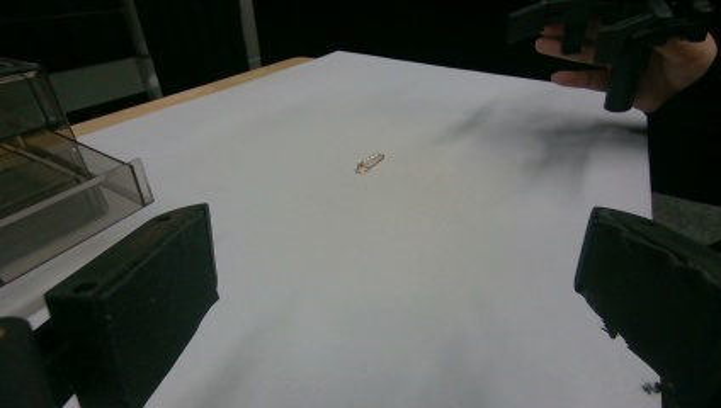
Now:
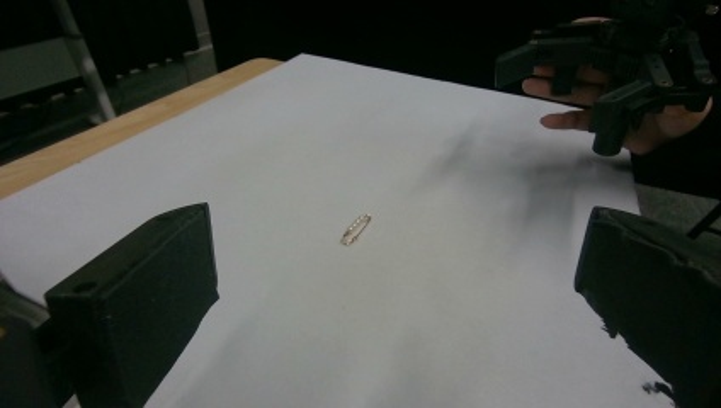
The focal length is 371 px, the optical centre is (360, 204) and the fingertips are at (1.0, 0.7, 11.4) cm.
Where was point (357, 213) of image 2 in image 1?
[371, 152]
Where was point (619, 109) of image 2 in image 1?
[622, 39]
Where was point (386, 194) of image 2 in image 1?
[402, 142]
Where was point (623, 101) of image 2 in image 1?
[625, 30]
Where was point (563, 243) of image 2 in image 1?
[578, 190]
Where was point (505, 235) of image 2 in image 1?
[516, 177]
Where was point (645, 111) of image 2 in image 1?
[648, 41]
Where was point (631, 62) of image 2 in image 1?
[635, 7]
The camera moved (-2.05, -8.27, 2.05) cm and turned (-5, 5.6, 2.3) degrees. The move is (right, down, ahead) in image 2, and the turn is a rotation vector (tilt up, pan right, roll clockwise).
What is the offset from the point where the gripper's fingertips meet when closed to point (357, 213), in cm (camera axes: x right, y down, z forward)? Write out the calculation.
Match in image 1: (371, 152)
Lens distortion: small
With the camera's turn undone = (371, 152) rotated by (5, -5.6, -2.3) degrees = (332, 119)
Shift in y = 119 - 213 = -94 px
Pixels from centre = 119 - 204 = -85 px
Depth = (focal length × move down - pixels from centre × move ahead) / shift = (371 × (-8.27) - (-85) × 2.05) / (-94) = (-3068.17 - (-174.25)) / (-94) = -2893.92 / (-94) = 30.8 cm
Right of the camera = (x - centre x) × depth / focal length = (357 - 360) × 30.8 / 371 = -0.2 cm
Down from the camera = (y - centre y) × depth / focal length = (213 - 204) × 30.8 / 371 = 0.7 cm
Offset = (right, down, depth) - fingertips = (-0.2, 0.7, 30.8) - (1.0, 0.7, 11.4) = (-1.2, 0.0, 19.4) cm
Between the fingers? no
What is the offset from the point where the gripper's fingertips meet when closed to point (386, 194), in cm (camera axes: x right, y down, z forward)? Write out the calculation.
Match in image 1: (402, 142)
Lens distortion: small
With the camera's turn undone = (402, 142) rotated by (5, -5.6, -2.3) degrees = (363, 108)
Shift in y = 108 - 194 = -86 px
Pixels from centre = 108 - 204 = -96 px
Depth = (focal length × move down - pixels from centre × move ahead) / shift = (371 × (-8.27) - (-96) × 2.05) / (-86) = (-3068.17 - (-196.8)) / (-86) = -2871.37 / (-86) = 33.4 cm
Right of the camera = (x - centre x) × depth / focal length = (386 - 360) × 33.4 / 371 = 2.3 cm
Down from the camera = (y - centre y) × depth / focal length = (194 - 204) × 33.4 / 371 = -0.9 cm
Offset = (right, down, depth) - fingertips = (2.3, -0.9, 33.4) - (1.0, 0.7, 11.4) = (1.3, -1.6, 22.0) cm
Between the fingers? no
